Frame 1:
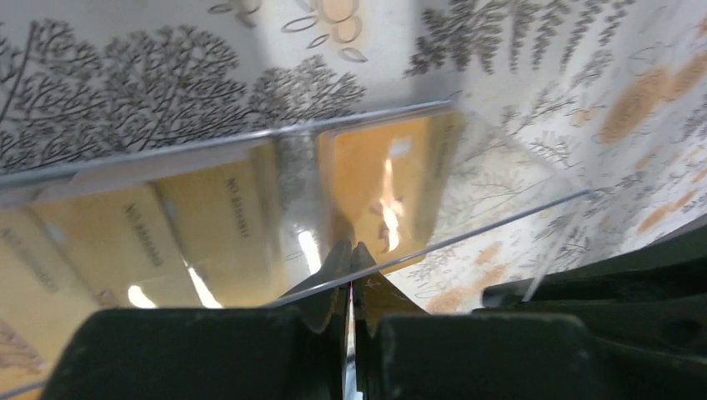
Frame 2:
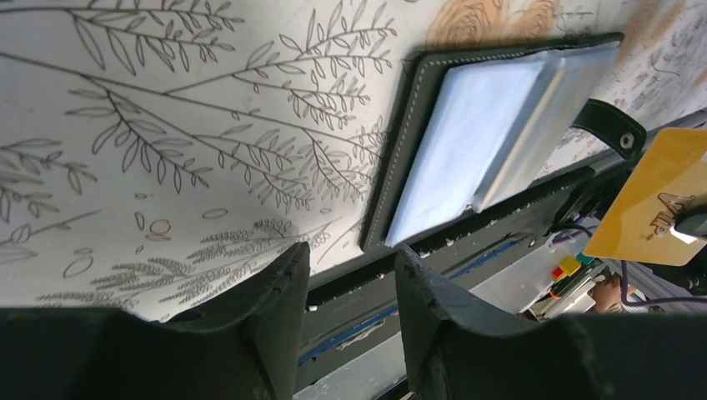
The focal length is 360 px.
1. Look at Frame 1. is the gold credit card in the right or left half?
left
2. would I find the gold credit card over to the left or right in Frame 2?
right
